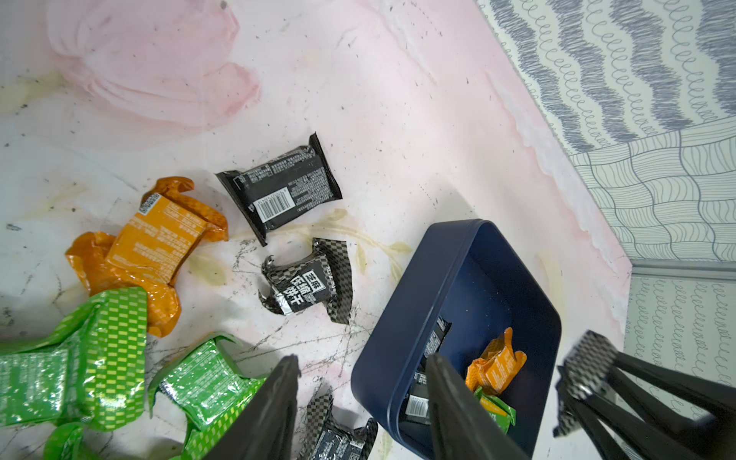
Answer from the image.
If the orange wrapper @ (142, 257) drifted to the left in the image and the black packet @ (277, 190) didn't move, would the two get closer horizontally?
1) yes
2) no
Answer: 2
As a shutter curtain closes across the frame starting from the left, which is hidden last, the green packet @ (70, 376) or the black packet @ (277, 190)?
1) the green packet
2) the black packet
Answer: 2
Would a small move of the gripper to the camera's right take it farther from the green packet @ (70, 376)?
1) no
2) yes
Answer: 2
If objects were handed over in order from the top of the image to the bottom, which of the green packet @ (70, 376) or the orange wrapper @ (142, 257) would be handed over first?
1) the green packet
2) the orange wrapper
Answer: 2
